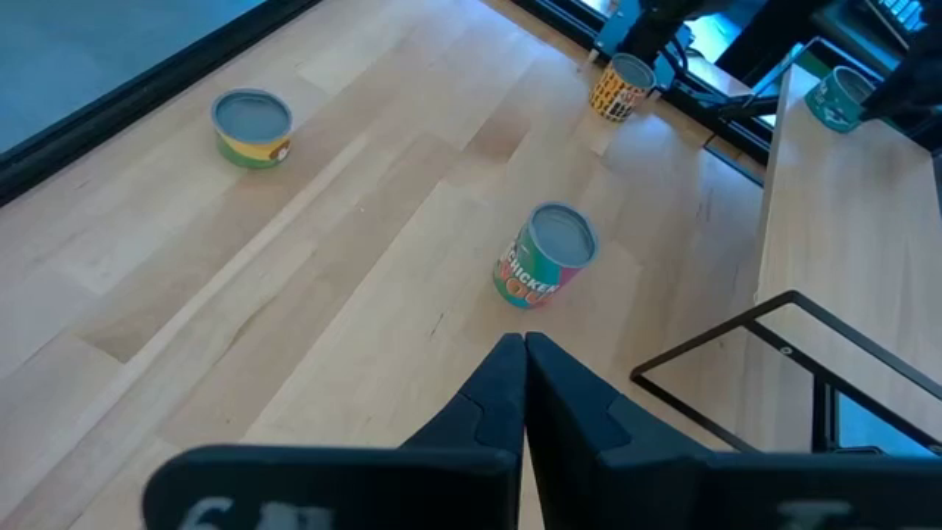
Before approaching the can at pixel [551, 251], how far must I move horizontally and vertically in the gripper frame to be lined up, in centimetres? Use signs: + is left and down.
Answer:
(-5.1, 6.3)
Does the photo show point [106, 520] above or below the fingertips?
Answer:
below
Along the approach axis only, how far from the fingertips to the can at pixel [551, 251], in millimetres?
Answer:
278
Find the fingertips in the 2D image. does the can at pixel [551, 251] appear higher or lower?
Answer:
higher
